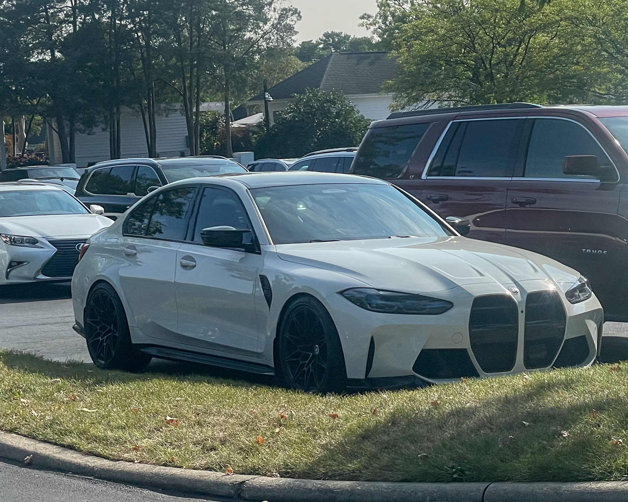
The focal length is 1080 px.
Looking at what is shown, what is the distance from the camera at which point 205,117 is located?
2723 inches

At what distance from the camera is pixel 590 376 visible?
6.66 m

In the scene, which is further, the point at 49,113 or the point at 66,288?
the point at 49,113

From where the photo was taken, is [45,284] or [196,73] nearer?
[45,284]

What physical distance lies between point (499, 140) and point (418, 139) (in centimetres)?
105

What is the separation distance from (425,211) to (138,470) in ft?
12.4

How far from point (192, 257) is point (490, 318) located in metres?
2.49

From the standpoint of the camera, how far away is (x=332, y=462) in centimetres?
555

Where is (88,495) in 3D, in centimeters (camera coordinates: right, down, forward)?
(-119, 129, 571)

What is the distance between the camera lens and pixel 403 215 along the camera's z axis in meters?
8.58

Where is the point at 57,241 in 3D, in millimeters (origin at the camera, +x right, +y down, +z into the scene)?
(-3701, -134, 15641)

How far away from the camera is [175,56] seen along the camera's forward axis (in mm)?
58908

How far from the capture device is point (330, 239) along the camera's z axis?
26.2ft

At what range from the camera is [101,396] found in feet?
24.4

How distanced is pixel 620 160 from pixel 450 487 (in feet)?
14.8

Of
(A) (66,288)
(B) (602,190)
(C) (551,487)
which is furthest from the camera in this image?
(A) (66,288)

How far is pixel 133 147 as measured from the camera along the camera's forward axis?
68.9 meters

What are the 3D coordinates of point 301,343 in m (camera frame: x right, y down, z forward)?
(-0.09, 0.62, 7.23)

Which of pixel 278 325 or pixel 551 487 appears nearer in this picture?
pixel 551 487

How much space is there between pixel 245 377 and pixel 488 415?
3.00 meters

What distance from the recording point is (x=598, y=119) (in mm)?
9225

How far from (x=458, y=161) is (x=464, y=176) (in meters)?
0.21

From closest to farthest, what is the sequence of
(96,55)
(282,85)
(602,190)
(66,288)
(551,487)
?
(551,487) → (602,190) → (66,288) → (96,55) → (282,85)
